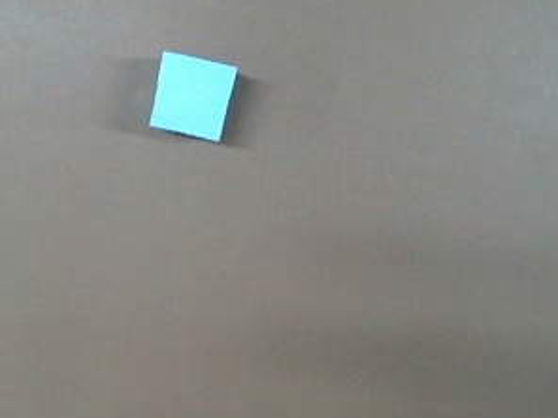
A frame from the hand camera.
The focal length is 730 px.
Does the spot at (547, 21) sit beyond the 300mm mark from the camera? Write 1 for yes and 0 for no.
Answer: 1
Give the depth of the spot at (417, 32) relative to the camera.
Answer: The range from the camera to the spot at (417, 32) is 646mm.
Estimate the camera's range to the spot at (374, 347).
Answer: The z-distance from the camera to the spot at (374, 347) is 674mm.
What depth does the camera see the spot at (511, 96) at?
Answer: The camera depth at the spot at (511, 96) is 661mm.
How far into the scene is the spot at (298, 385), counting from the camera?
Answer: In this image, the depth of the spot at (298, 385) is roughly 671mm.
